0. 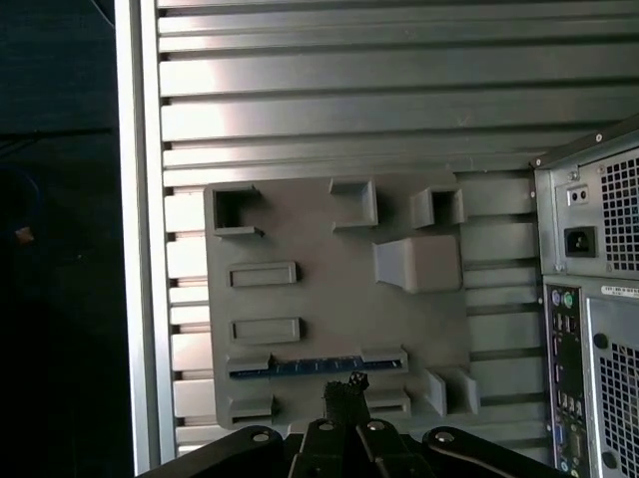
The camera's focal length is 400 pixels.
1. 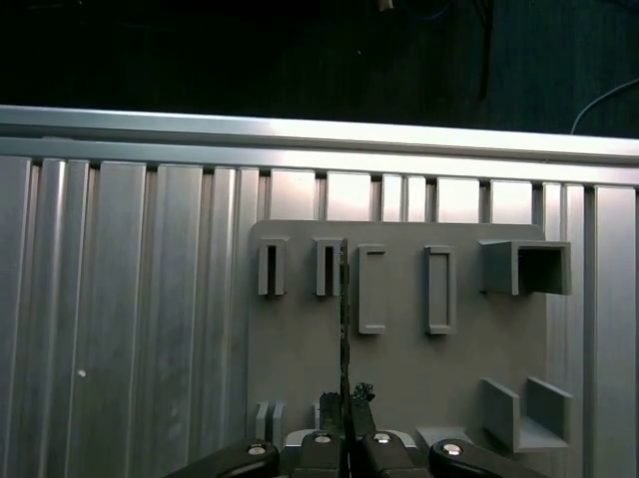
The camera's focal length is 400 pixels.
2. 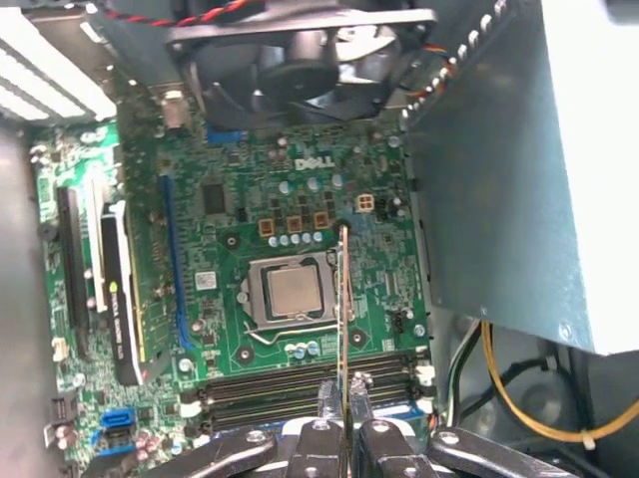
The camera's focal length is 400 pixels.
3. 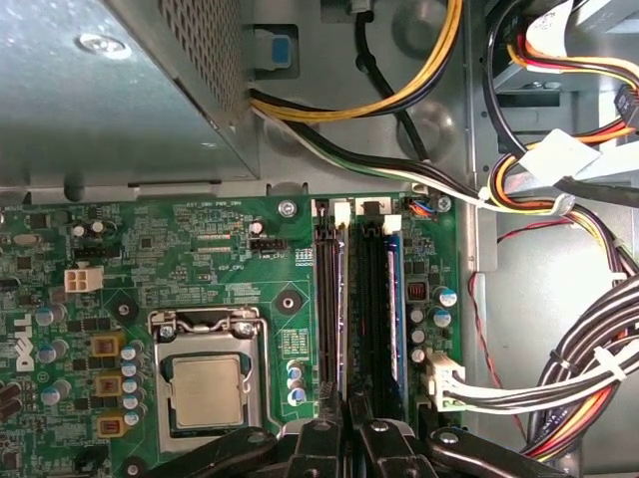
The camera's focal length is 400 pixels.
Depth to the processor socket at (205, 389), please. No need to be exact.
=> 178 mm
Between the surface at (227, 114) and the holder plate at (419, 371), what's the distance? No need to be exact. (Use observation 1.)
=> 979 mm
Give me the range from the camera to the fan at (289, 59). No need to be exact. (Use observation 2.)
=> 156 mm
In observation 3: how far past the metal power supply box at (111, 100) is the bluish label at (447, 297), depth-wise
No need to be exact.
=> 105 mm
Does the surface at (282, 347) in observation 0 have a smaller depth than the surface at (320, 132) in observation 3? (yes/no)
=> no
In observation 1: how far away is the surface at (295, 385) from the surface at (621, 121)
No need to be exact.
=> 1360 mm
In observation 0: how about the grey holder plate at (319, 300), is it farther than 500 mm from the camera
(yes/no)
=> no
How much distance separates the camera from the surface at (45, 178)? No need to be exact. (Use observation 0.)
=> 1159 mm
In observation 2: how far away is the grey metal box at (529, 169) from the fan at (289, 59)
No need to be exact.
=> 105 mm
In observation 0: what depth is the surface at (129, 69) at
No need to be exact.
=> 341 mm
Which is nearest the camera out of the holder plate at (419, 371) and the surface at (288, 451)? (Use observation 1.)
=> the surface at (288, 451)
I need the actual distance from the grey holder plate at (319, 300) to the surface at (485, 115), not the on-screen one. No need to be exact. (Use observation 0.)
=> 220 mm
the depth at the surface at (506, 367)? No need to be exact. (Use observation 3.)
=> 205 mm
